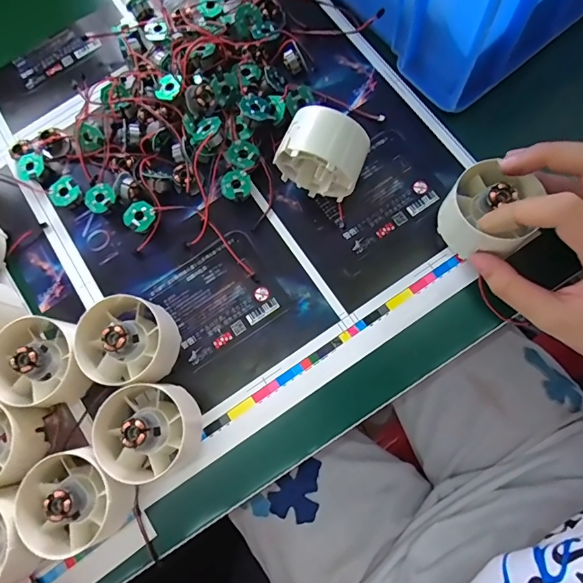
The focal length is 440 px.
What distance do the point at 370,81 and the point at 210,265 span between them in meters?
0.175

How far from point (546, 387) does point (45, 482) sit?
411mm

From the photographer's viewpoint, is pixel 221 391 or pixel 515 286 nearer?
pixel 515 286

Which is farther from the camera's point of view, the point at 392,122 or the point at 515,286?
the point at 392,122

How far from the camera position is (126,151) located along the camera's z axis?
1.001ft

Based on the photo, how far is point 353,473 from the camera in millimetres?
418

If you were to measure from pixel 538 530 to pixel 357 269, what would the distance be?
0.257m

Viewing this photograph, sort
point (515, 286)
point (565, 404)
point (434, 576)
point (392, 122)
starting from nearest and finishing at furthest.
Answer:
point (515, 286), point (392, 122), point (434, 576), point (565, 404)

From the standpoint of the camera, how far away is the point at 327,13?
33.1cm

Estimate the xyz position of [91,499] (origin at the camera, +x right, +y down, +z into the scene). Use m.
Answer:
(-0.109, 0.113, 0.236)

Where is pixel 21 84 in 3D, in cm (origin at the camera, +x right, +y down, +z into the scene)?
(-21.2, -16.3, 34.2)

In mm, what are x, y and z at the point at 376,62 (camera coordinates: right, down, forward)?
(62, -166, 316)

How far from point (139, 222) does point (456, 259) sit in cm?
20.8

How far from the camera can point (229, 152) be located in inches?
11.62

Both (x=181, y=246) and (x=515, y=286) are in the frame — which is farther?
(x=181, y=246)

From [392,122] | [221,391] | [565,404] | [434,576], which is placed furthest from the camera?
[565,404]

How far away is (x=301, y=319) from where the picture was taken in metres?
0.278

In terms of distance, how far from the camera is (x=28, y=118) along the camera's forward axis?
335mm

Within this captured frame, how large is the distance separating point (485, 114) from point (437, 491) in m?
0.469

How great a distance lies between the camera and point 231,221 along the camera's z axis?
299 mm

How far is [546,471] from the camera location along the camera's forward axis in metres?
0.375

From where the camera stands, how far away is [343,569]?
0.388 meters

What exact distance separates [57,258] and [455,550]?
0.373 m
